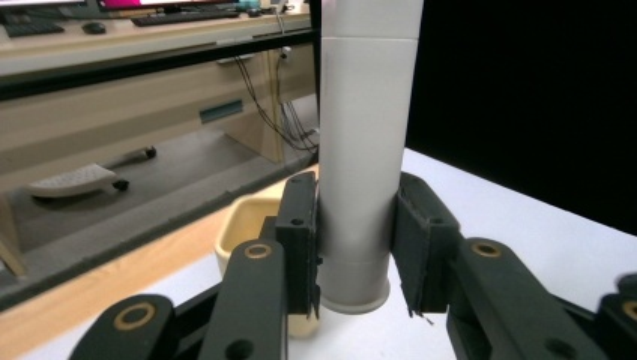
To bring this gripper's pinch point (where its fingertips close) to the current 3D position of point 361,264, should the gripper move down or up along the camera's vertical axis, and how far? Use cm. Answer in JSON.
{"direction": "down", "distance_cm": 1.7}

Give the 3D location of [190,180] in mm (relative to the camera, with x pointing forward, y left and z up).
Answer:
(1690, 670, -2)

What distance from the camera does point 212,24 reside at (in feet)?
4.228

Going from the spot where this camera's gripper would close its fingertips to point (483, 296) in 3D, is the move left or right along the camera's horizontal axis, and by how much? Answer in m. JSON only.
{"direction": "right", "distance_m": 0.019}

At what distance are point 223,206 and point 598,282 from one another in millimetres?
1373

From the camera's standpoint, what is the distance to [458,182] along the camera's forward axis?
51.8 cm

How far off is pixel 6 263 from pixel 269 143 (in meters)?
1.164

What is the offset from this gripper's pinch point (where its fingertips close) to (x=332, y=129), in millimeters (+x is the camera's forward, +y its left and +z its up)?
(-29, 6, 20)

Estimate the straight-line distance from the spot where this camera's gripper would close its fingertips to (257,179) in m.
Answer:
1.604

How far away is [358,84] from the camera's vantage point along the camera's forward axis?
0.078m

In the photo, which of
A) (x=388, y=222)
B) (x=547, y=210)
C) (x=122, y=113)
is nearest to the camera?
(x=388, y=222)

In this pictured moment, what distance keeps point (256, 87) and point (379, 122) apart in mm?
1540

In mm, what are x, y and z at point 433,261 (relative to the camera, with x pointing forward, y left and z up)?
(75, -26, -19)

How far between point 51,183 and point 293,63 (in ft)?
4.127

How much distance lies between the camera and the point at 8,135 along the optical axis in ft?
3.355

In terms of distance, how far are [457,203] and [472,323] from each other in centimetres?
43.7

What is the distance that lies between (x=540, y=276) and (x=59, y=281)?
1.443 m

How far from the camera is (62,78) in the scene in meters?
0.791

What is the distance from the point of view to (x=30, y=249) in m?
1.292

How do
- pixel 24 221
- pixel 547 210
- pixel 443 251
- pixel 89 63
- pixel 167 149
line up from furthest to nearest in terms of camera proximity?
pixel 167 149, pixel 24 221, pixel 89 63, pixel 547 210, pixel 443 251

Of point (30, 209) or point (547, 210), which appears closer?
point (547, 210)

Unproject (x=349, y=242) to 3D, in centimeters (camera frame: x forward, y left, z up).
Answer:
(9.3, -0.9, -1.8)

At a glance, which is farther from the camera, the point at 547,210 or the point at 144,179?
the point at 144,179

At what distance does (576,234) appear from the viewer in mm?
408

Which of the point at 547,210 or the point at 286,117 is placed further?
the point at 286,117

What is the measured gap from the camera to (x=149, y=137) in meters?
1.308

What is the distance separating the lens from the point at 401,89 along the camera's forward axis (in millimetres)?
79
